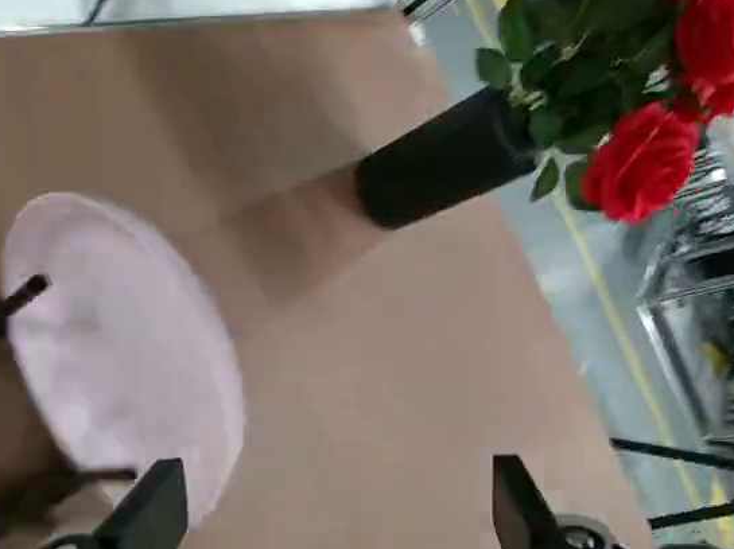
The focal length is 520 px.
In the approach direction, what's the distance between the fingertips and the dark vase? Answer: 38.6 cm from the fingertips.
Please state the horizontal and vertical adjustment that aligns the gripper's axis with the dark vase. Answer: Shift it 7.9 cm to the right and 12.9 cm up.
